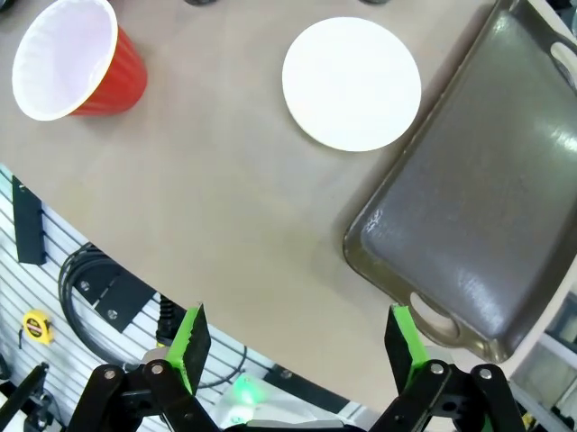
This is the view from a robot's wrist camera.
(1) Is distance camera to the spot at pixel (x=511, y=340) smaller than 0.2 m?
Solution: no
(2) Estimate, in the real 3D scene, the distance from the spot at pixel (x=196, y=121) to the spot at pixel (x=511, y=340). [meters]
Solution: 0.444
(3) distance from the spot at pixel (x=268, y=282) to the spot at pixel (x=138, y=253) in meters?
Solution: 0.132
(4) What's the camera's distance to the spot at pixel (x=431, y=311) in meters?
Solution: 0.325
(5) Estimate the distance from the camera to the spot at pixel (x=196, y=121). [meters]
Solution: 0.282
